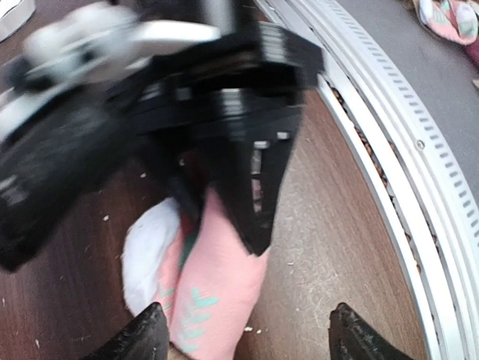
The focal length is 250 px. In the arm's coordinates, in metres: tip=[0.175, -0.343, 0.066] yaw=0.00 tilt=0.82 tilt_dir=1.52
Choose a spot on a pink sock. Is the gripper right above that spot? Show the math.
Pink sock: at (212, 292)
Where the gripper would land: (244, 310)
Gap right in the picture ≈ -0.017 m
Gap up in the picture ≈ 0.010 m
Picture right, in the arm's axes = (cos(yaw), sin(yaw)) = (cos(0.00), sin(0.00)) = (1.000, 0.000)
Picture up, in the arm's axes = (-sin(yaw), cos(yaw)) = (0.000, 1.000)
Move = gap right × picture right + gap up × picture up = -0.017 × (1.000, 0.000) + 0.010 × (0.000, 1.000) = (-0.017, 0.010) m
Goal = tip + move = (0.175, -0.343) + (-0.017, 0.010) = (0.158, -0.333) m
Length of the move = √((-0.017)² + 0.010²) = 0.01972 m
Lined up (within 0.02 m)? 0.01972 < 0.02, so yes
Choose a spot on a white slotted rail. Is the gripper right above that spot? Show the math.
White slotted rail: at (388, 157)
Where the gripper would land: (244, 310)
Gap right in the picture ≈ 0.128 m
Gap up in the picture ≈ 0.116 m
Picture right, in the arm's axes = (cos(yaw), sin(yaw)) = (cos(0.00), sin(0.00)) = (1.000, 0.000)
Picture up, in the arm's axes = (-sin(yaw), cos(yaw)) = (0.000, 1.000)
Move = gap right × picture right + gap up × picture up = 0.128 × (1.000, 0.000) + 0.116 × (0.000, 1.000) = (0.128, 0.116) m
Goal = tip + move = (0.175, -0.343) + (0.128, 0.116) = (0.303, -0.227) m
Length of the move = √(0.128² + 0.116²) = 0.173 m
Lined up (within 0.02 m)? 0.173 ≥ 0.02, so no
